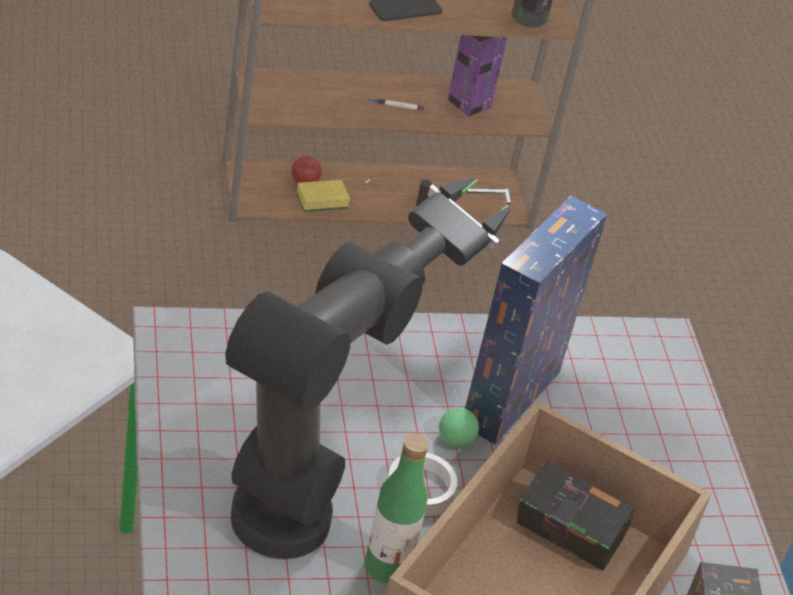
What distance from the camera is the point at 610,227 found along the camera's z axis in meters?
4.300

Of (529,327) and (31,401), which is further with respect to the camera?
(31,401)

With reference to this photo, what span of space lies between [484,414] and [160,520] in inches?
18.58

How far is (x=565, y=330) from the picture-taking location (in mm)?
2486

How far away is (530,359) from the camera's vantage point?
239.4cm

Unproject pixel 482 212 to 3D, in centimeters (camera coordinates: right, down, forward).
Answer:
(20.8, -20.4, 425.5)

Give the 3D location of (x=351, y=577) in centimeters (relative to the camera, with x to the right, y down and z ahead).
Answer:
(-5.7, 35.5, 223.9)

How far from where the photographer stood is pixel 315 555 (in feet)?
7.403

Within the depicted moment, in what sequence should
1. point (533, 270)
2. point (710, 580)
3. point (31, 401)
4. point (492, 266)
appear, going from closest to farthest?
point (710, 580) < point (533, 270) < point (31, 401) < point (492, 266)

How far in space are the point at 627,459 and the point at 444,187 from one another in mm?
446

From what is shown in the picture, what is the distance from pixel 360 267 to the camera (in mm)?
2285

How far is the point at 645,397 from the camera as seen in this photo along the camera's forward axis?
2.567m

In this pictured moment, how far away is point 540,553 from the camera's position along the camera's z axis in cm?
231.3

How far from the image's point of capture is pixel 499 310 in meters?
2.313

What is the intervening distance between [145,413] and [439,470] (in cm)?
40.6

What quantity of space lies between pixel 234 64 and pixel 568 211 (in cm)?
184.8

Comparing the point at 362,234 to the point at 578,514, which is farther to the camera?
the point at 362,234
